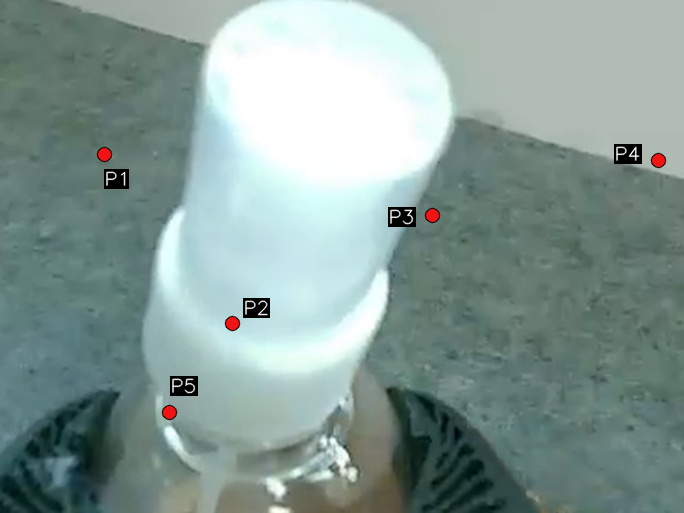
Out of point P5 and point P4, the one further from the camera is point P4.
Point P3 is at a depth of 272 mm.
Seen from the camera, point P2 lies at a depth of 88 mm.
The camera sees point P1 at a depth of 289 mm.
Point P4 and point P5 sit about 232 mm from each other.
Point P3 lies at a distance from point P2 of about 190 mm.
